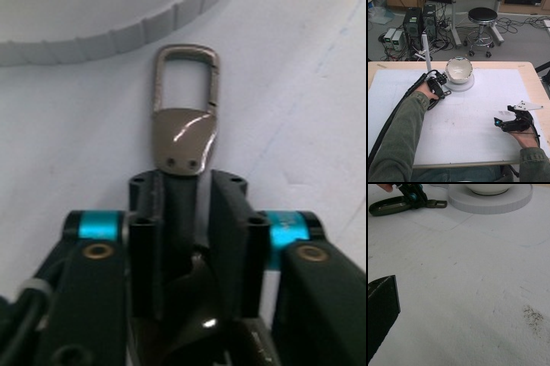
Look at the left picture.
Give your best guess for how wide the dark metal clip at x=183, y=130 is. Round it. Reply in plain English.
In reality, the dark metal clip at x=183, y=130 is 0.02 metres wide.
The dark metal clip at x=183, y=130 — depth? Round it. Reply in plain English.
The dark metal clip at x=183, y=130 appears at a camera distance of 0.09 metres.
